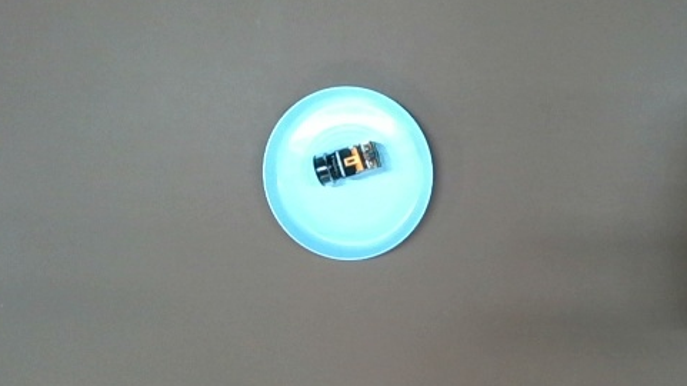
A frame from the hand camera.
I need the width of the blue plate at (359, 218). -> Somewhere near 7.3 in.
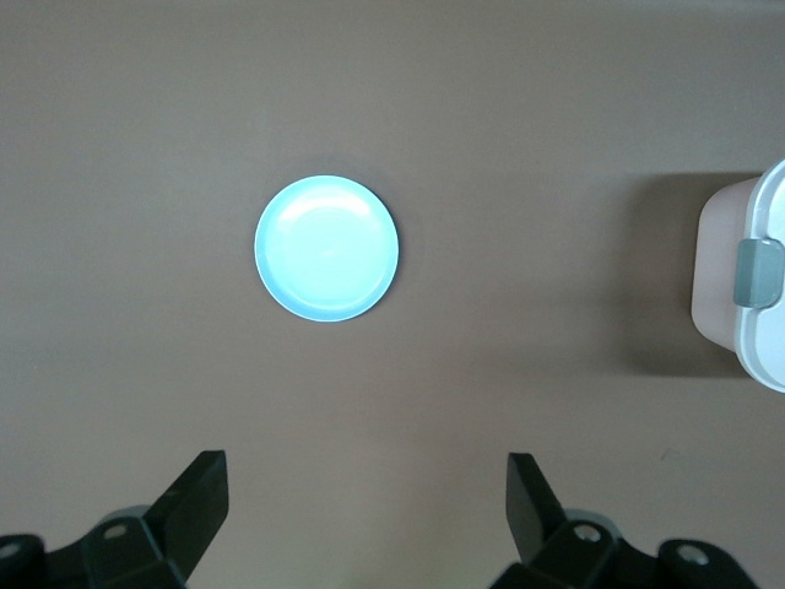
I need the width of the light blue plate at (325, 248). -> Somewhere near 7.2 in.
